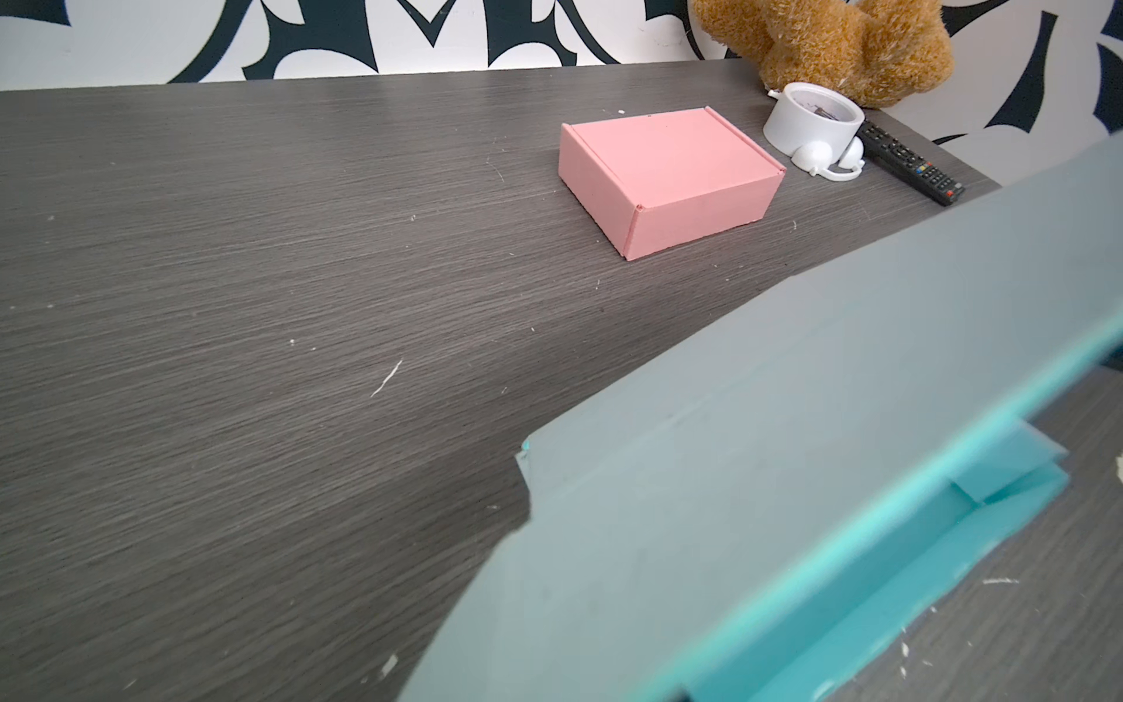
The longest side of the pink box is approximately 17.2 cm.
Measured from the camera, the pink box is 28.4 cm away.
